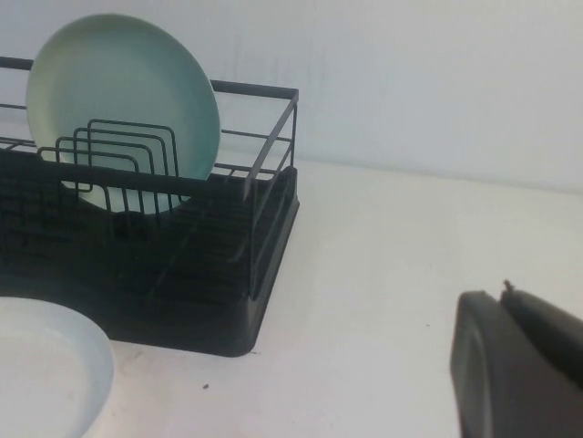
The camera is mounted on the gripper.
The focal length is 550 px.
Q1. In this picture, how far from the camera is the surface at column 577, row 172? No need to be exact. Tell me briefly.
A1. 74 centimeters or so.

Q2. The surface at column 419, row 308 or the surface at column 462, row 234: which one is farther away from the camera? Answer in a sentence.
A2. The surface at column 462, row 234 is the more distant one.

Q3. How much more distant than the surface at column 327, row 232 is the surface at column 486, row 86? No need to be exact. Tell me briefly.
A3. Roughly 12 centimeters farther from the camera.

